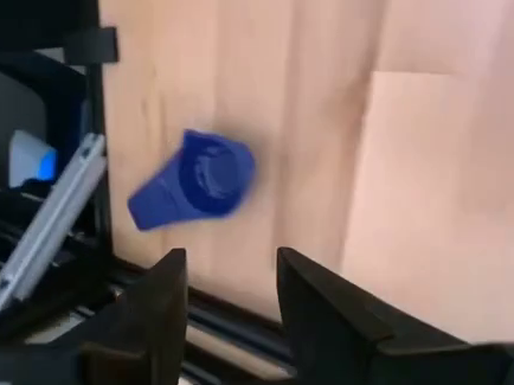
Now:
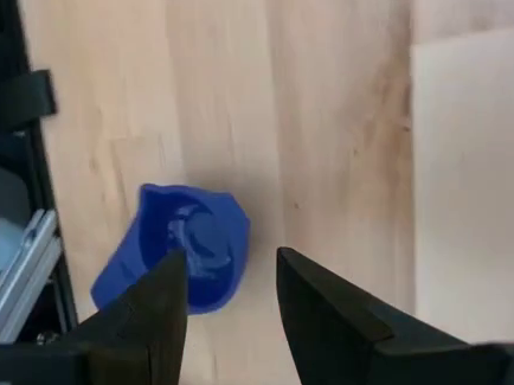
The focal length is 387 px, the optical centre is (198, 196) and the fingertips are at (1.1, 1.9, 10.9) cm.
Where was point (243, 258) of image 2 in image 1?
[247, 187]
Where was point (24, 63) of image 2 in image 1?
[95, 17]
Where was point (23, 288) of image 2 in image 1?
[72, 197]
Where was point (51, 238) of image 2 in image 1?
[99, 157]
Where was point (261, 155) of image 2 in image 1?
[268, 121]
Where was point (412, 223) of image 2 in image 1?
[353, 180]
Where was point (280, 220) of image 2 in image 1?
[274, 164]
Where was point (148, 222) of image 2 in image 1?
[185, 155]
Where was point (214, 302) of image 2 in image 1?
[222, 214]
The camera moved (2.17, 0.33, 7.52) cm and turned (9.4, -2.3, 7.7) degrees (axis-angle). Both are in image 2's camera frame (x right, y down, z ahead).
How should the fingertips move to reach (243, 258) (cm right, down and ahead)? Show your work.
Same point in image 1: (247, 187)
Lens distortion: small
Without the rotation = (247, 187) rotated by (-9.4, 2.3, -7.7) degrees = (266, 243)
Parallax in x = 266 - 243 = 23 px
Pixels from centre = 266 - 198 = 68 px
Depth = (focal length * move right - pixels from centre * move ahead) / parallax = (387 * 2.17 - 68 * 7.52) / 23 = (839.79 - 511.36) / 23 = 328.43 / 23 = 14.3 cm
Right of the camera = (x - centre x) * depth / focal length = (243 - 198) * 14.3 / 387 = 1.7 cm
Down from the camera = (y - centre y) * depth / focal length = (258 - 196) * 14.3 / 387 = 2.3 cm
From the fingertips = (right, down, depth) - fingertips = (1.7, 2.3, 14.3) - (1.1, 1.9, 10.9) = (0.6, 0.4, 3.4) cm
Would closing now pinch that exact spot? no
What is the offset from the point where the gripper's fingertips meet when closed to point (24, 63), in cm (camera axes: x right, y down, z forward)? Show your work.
Same point in image 1: (95, 17)
Lens distortion: small
Without the rotation = (95, 17) rotated by (-9.4, 2.3, -7.7) degrees = (99, 104)
Parallax in x = 99 - 24 = 75 px
Pixels from centre = 99 - 198 = -99 px
Depth = (focal length * move right - pixels from centre * move ahead) / parallax = (387 * 2.17 - (-99) * 7.52) / 75 = (839.79 - (-744.48)) / 75 = 1584.27 / 75 = 21.1 cm
Right of the camera = (x - centre x) * depth / focal length = (24 - 198) * 21.1 / 387 = -9.5 cm
Down from the camera = (y - centre y) * depth / focal length = (63 - 196) * 21.1 / 387 = -7.3 cm
From the fingertips = (right, down, depth) - fingertips = (-9.5, -7.3, 21.1) - (1.1, 1.9, 10.9) = (-10.6, -9.2, 10.2) cm
Would closing now pinch that exact spot? no
